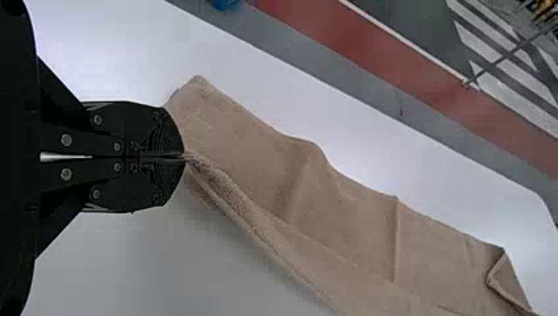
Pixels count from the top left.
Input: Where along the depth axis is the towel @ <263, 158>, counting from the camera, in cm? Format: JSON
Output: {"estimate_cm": 41}
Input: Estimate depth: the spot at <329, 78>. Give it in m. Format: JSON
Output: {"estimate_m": 2.03}
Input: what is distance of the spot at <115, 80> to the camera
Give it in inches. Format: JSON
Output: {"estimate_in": 15}
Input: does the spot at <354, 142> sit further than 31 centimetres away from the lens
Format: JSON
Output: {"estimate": true}
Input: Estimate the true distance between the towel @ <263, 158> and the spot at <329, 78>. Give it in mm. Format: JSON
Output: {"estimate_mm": 1754}
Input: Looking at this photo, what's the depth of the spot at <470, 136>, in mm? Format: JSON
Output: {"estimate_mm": 2618}
